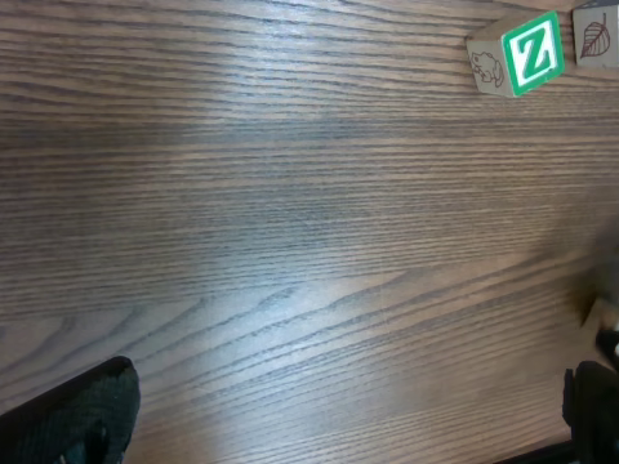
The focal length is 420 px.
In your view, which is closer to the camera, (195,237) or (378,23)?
(378,23)

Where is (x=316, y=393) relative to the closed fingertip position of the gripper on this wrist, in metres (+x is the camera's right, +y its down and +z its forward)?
(-0.003, 0.072, 0.178)

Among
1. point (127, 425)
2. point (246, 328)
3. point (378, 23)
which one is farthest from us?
point (246, 328)

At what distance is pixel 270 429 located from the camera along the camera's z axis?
276 mm

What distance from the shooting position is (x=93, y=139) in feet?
0.622

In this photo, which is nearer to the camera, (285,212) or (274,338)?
(285,212)

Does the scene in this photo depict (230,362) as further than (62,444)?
Yes

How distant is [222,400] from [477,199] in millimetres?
196

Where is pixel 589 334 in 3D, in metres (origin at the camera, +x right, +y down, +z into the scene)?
(0.227, 0.083, 0.316)

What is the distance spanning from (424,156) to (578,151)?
0.107m

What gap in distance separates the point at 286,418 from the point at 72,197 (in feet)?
0.598

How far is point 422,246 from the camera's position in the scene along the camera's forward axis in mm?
248

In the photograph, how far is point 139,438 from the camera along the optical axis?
0.837ft

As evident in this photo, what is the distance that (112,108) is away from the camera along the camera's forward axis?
18.7 centimetres

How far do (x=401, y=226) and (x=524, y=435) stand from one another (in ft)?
0.817

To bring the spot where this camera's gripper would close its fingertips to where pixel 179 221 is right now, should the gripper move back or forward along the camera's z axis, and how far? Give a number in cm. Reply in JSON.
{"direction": "forward", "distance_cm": 11.6}

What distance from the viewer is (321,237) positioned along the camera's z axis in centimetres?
23.1

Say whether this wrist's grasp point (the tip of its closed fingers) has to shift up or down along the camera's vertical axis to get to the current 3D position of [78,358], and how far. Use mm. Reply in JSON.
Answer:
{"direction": "down", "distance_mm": 32}

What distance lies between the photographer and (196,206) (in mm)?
210

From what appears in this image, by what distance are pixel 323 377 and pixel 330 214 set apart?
0.111 m

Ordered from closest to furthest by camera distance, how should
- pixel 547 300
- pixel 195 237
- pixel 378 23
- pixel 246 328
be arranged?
pixel 378 23
pixel 195 237
pixel 246 328
pixel 547 300

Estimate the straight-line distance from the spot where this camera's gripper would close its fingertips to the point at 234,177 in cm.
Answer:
13.6

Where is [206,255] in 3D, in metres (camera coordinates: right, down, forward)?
(-0.052, 0.012, 0.221)

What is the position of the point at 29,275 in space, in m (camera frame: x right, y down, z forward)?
(-0.129, 0.020, 0.206)

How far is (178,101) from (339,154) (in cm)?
7.9

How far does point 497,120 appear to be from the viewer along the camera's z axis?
0.227 metres

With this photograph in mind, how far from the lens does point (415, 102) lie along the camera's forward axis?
0.213 metres
